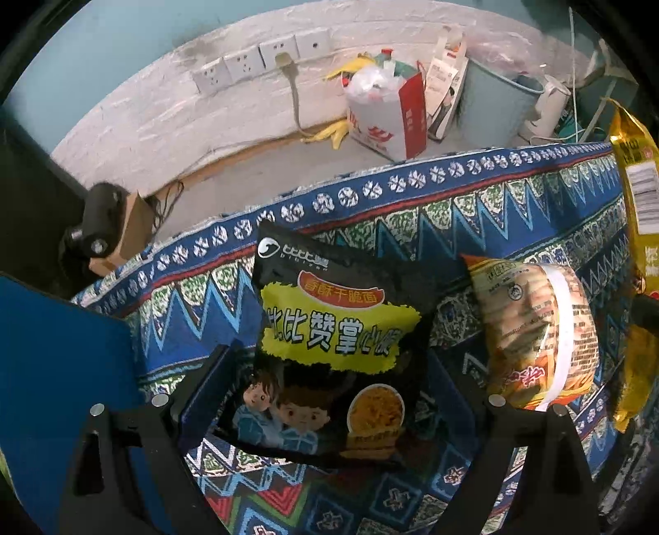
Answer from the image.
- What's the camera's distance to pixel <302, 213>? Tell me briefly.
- Along the camera's viewing axis, pixel <302, 213> is 0.126 m out.
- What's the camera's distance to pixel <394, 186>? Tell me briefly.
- Along the camera's viewing axis, pixel <394, 186> is 0.128 m out.
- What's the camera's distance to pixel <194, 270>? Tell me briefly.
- Along the camera's viewing axis, pixel <194, 270> is 0.124 m out.
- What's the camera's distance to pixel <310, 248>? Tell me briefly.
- Along the camera's viewing axis, pixel <310, 248> is 0.095 m out.
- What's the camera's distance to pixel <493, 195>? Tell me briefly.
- Along the camera's viewing axis, pixel <493, 195> is 0.127 m out.
